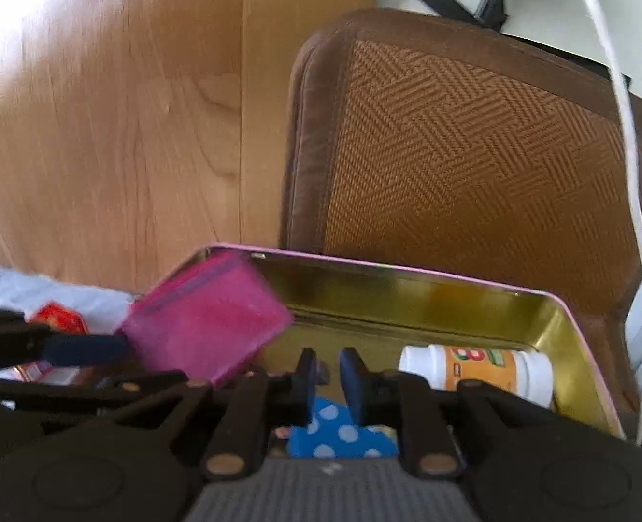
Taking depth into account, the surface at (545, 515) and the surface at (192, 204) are 31 cm apart.
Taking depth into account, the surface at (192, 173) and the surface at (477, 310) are 26 cm apart.
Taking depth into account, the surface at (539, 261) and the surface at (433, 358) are 14 cm apart.
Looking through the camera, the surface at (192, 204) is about 29 cm away.
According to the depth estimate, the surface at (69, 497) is 4 cm from the camera.
